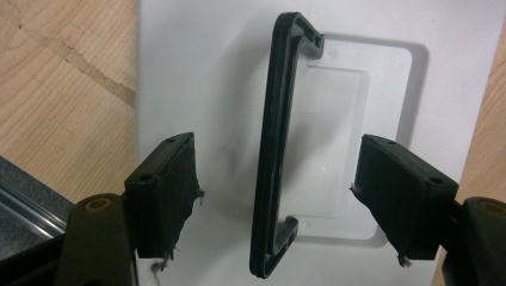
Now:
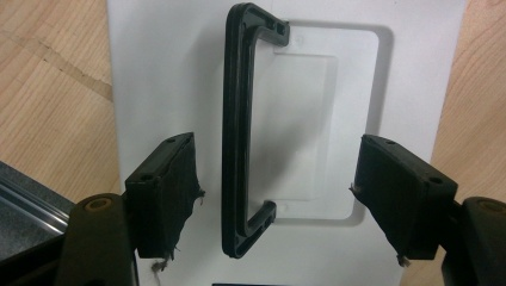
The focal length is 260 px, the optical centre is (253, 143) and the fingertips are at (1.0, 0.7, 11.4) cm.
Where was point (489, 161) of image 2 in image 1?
out of view
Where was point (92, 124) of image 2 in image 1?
[109, 128]
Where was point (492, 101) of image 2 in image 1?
out of view
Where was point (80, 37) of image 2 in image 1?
[105, 40]
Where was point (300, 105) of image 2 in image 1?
[329, 118]
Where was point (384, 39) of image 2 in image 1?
[418, 57]
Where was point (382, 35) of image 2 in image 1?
[416, 53]
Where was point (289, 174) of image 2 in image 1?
[313, 189]
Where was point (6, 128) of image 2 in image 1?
[19, 128]
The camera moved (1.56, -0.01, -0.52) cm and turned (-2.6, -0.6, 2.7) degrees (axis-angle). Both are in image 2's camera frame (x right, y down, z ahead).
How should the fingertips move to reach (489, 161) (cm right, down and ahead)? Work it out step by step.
Same point in image 1: out of view, so can't triangulate
Estimated depth ~ 16.8 cm
Right of the camera ~ 15.5 cm
Down from the camera ~ 1.2 cm
From the fingertips = (right, down, depth) - fingertips = (15.5, 1.2, 16.8) - (1.0, 0.7, 11.4) = (14.5, 0.5, 5.4) cm
Would the fingertips close on that exact spot? no
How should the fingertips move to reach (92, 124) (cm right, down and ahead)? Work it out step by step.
Same point in image 1: (109, 128)
Lens distortion: small
Without the rotation = (109, 128) rotated by (2.6, 0.6, -2.7) degrees = (111, 123)
Disparity in x = 111 - 92 = 19 px
Pixels from centre = 111 - 253 = -142 px
Depth = (focal length * move right - pixels from centre * move ahead) / disparity = (260 * 1.56 - (-142) * (-0.52)) / 19 = (405.6 - 73.84) / 19 = 331.76 / 19 = 17.5 cm
Right of the camera = (x - centre x) * depth / focal length = (92 - 253) * 17.5 / 260 = -10.8 cm
Down from the camera = (y - centre y) * depth / focal length = (124 - 143) * 17.5 / 260 = -1.3 cm
From the fingertips = (right, down, depth) - fingertips = (-10.8, -1.3, 17.5) - (1.0, 0.7, 11.4) = (-11.8, -2.0, 6.1) cm
Would the fingertips close on that exact spot? no
